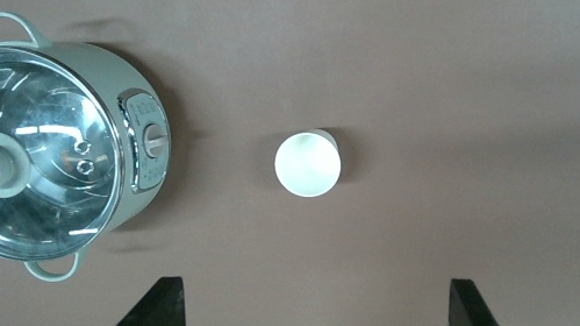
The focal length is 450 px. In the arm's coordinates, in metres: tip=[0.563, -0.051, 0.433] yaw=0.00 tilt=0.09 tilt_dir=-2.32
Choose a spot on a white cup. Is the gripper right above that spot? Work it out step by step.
White cup: pixel (307, 160)
Spot straight below the gripper: (357, 129)
Error right in the image ≈ -0.056 m
Error up in the image ≈ -0.023 m
Image right, in the arm's axes = (cos(yaw), sin(yaw)) = (cos(0.00), sin(0.00)) = (1.000, 0.000)
Image up, in the arm's axes = (-sin(yaw), cos(yaw)) = (0.000, 1.000)
Move = error right · image right + error up · image up = -0.056 · (1.000, 0.000) + (-0.023) · (0.000, 1.000) = (-0.056, -0.023) m
Goal = tip + move = (0.563, -0.051) + (-0.056, -0.023) = (0.507, -0.074) m
Length of the move = √((-0.056)² + (-0.023)²) = 0.061 m
Lined up (within 0.02 m)? 0.061 ≥ 0.02, so no
